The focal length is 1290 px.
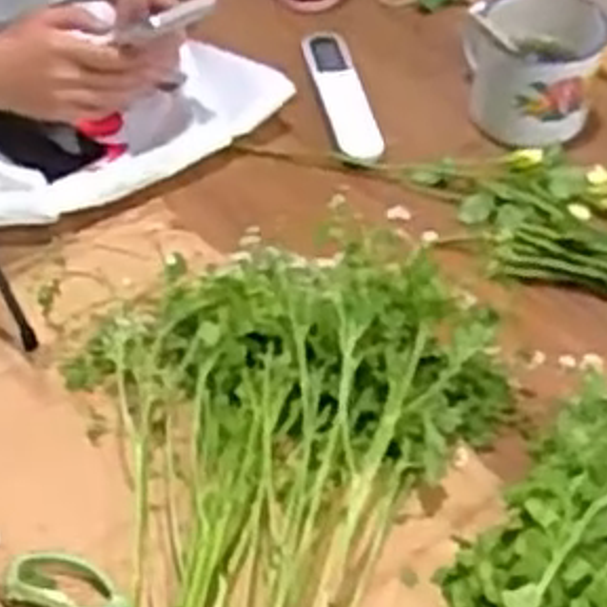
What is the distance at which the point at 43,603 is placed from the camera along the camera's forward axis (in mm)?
798

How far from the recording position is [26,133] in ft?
3.741

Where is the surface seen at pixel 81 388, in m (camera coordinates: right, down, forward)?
(-0.162, 0.062, 0.933)

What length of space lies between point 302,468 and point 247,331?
4.09 inches

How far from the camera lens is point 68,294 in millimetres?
934

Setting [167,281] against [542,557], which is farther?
[167,281]

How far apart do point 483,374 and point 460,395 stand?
2.8cm

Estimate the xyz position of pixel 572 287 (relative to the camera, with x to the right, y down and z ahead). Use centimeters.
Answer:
(21.0, -1.1, 104.0)

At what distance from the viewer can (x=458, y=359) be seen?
2.965 ft

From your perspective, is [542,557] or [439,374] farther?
[439,374]

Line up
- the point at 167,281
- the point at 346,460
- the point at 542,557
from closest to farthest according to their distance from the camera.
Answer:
1. the point at 542,557
2. the point at 346,460
3. the point at 167,281

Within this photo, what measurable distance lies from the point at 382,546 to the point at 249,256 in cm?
25.4

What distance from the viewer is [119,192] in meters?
1.099

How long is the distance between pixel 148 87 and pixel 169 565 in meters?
0.489

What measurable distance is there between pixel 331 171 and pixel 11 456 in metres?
0.400

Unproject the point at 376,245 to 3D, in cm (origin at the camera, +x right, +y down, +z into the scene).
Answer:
(5.0, -4.0, 91.7)

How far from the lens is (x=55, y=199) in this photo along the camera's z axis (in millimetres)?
1056

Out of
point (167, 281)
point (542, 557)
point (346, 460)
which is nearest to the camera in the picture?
point (542, 557)

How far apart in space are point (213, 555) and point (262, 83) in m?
0.503

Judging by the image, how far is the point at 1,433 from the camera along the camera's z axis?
35.89 inches

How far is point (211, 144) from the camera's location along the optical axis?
1172mm

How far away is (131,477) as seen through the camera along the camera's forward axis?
0.884 m
